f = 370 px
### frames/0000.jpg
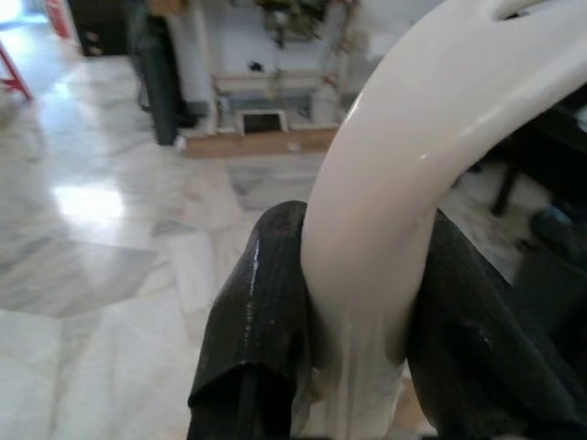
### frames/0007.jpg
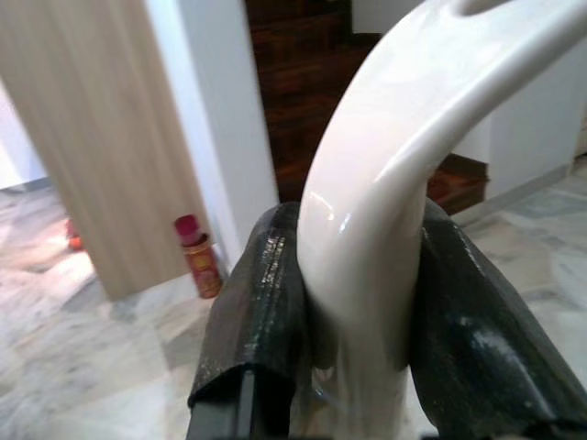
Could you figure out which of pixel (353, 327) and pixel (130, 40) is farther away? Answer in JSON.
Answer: {"value": "pixel (130, 40)"}
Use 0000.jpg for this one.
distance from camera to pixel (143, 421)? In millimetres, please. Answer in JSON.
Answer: {"value_mm": 783}
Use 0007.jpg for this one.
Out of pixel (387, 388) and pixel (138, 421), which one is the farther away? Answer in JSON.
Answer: {"value": "pixel (138, 421)"}
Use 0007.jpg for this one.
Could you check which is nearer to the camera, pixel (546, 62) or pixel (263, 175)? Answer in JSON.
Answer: {"value": "pixel (546, 62)"}
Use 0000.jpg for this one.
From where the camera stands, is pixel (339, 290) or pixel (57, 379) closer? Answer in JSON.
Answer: {"value": "pixel (339, 290)"}
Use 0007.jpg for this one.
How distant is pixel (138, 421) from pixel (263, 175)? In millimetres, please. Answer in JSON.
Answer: {"value_mm": 700}
